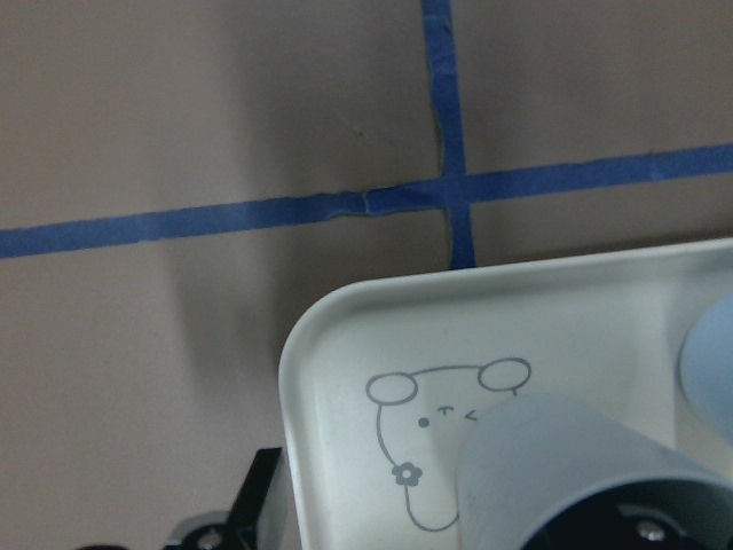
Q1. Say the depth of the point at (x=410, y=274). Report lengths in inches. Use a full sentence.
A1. The z-distance from the camera to the point at (x=410, y=274) is 7.5 in.

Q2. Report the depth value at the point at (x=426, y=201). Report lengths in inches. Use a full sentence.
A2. From the viewpoint of this photo, the point at (x=426, y=201) is 7.4 in away.

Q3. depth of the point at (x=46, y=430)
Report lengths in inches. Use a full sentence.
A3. From the lens, the point at (x=46, y=430) is about 7.7 in away.

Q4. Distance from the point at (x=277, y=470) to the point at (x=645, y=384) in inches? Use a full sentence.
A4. distance from the point at (x=645, y=384) to the point at (x=277, y=470) is roughly 5.4 in

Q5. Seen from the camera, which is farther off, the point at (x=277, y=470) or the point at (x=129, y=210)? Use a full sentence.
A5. Of the point at (x=277, y=470) and the point at (x=129, y=210), the one farther from the camera is the point at (x=129, y=210).

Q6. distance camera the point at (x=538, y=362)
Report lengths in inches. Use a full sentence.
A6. Along the camera's viewing axis, the point at (x=538, y=362) is 7.6 in out.

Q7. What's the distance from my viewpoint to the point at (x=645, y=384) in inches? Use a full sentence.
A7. Along the camera's viewing axis, the point at (x=645, y=384) is 7.6 in out.

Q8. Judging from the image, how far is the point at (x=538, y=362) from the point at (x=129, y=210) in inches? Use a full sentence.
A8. The vector from the point at (x=538, y=362) to the point at (x=129, y=210) has a length of 6.1 in.

